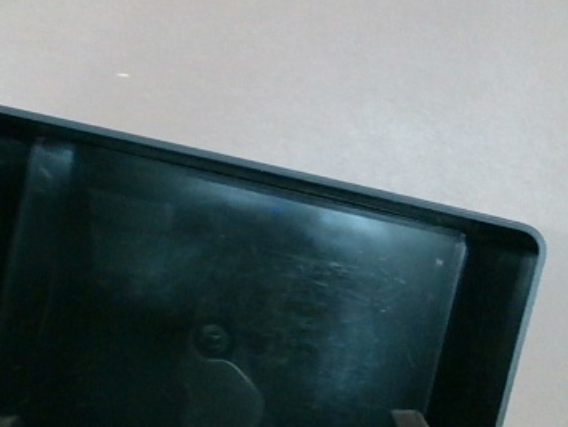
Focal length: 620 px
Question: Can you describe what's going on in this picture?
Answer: A dark, shallow plastic container with a raised rim and a rounded corner sits at an angle on a plain, pale pinkish-grey surface. Its inside looks empty, with some scuff marks, a small round molded mark and soft reflections of light. The tips of a gripper just peek in at the bottom edge.

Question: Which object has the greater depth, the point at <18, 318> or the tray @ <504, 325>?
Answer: point at <18, 318>

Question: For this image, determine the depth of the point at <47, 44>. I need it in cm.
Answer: 40.6

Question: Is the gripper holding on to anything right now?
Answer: No, only the tips of the gripper show at the bottom edge, and nothing can be seen held between them.

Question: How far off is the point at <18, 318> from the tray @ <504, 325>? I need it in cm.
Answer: 29.2

